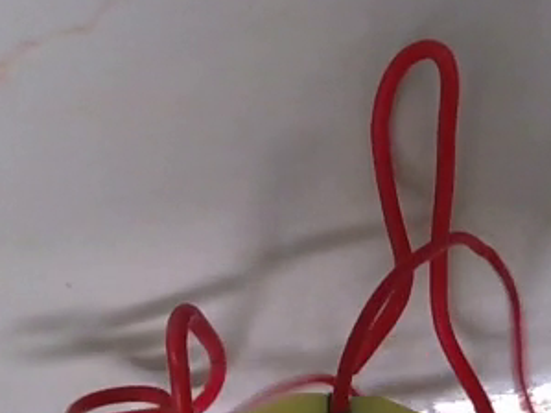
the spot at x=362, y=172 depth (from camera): 0.12m.
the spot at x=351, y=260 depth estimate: 0.13m.
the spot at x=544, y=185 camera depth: 0.12m.
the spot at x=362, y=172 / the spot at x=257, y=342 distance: 0.04m.
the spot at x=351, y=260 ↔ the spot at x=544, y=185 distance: 0.04m.
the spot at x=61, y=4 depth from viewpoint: 0.13m.
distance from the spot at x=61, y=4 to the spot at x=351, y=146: 0.06m.
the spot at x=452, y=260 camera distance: 0.12m.
